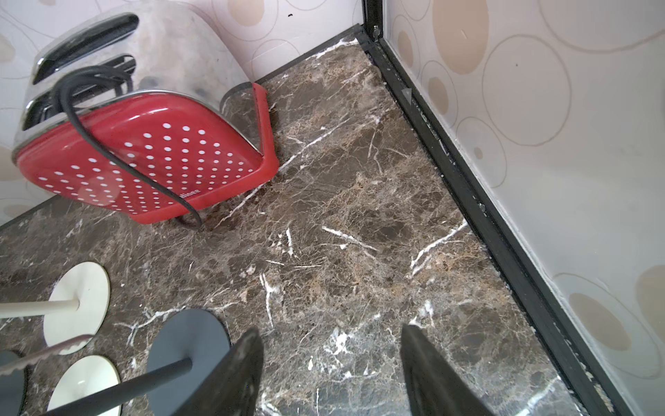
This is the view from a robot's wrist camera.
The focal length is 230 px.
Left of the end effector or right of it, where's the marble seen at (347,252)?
right
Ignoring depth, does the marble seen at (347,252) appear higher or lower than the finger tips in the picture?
higher
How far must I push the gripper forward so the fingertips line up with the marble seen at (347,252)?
8.0 in
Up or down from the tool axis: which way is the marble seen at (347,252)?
down
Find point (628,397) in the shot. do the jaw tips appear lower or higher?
higher
